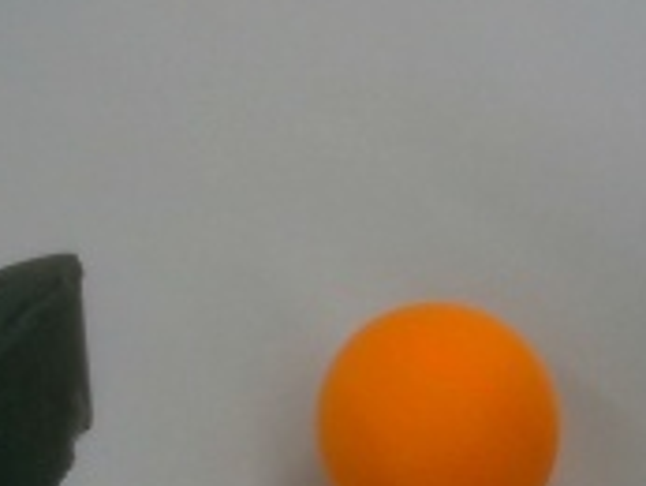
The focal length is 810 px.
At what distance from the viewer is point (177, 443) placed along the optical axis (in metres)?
0.161

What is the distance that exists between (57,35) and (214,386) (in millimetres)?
128

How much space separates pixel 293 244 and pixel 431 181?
38 mm

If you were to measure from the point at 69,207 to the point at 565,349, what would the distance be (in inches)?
4.76

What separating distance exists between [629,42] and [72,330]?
0.188 m

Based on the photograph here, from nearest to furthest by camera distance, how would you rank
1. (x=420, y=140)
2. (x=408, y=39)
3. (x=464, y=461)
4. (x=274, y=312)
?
(x=464, y=461) < (x=274, y=312) < (x=420, y=140) < (x=408, y=39)

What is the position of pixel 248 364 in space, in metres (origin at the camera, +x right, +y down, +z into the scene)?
(-0.016, 0.026, 0.171)

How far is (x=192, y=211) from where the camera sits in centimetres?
19.6

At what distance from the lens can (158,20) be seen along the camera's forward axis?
9.50 inches

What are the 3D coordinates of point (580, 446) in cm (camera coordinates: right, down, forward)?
(5.0, 3.9, 15.7)

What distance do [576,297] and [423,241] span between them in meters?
0.036

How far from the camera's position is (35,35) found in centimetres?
23.9

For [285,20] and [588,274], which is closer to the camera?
[588,274]

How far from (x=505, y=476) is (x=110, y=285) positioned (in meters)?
0.101

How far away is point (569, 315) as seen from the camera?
174 mm

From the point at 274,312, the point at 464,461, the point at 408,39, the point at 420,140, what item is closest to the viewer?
the point at 464,461

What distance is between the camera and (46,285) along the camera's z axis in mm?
85

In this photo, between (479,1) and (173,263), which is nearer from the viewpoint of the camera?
(173,263)

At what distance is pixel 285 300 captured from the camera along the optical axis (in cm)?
18.0

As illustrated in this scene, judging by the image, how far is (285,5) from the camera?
0.243m

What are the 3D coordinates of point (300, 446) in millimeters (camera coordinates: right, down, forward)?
(-4, 40, 160)

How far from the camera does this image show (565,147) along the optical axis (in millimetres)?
203

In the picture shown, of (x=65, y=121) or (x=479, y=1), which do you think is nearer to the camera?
(x=65, y=121)
